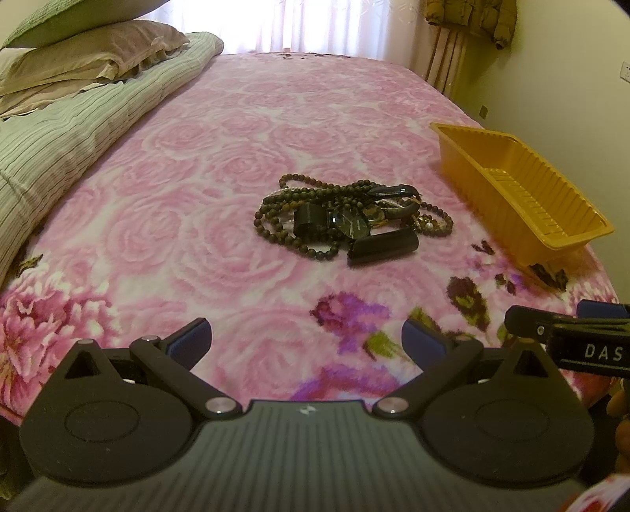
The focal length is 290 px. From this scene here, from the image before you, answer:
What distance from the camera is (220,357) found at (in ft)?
0.610

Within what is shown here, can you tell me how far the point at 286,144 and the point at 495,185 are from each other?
298 mm

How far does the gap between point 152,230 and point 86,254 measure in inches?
3.10

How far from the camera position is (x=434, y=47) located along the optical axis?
148.0 cm

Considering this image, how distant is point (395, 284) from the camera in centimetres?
24.6

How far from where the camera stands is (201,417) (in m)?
0.057

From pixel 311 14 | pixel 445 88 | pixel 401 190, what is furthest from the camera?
pixel 445 88

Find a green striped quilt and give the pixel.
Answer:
(59,149)

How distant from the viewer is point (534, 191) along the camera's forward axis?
1.208ft

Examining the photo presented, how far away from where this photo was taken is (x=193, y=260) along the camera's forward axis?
0.813ft

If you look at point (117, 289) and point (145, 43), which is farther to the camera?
point (145, 43)

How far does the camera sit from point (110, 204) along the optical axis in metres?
0.294

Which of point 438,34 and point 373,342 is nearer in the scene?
point 373,342

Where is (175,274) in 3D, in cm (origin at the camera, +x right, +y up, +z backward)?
(-11.3, -2.2, -23.5)

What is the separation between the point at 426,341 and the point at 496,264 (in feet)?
0.756

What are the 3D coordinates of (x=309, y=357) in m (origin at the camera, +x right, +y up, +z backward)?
(0.002, -0.074, -0.192)

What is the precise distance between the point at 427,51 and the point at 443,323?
6.635 feet

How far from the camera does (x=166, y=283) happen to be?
8.92 inches
